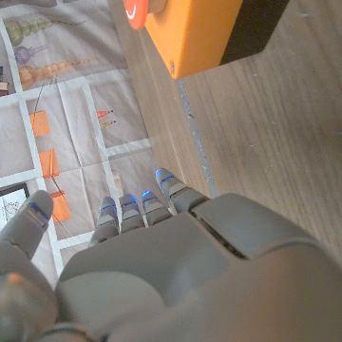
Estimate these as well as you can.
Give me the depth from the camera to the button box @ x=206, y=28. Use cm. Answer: 12.2cm
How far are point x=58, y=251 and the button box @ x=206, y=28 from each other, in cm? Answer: 49.2cm
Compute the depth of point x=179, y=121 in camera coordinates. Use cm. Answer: 33.1cm
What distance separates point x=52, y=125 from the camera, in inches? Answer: 18.7in
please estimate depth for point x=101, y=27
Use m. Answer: 0.548m
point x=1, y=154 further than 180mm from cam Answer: yep
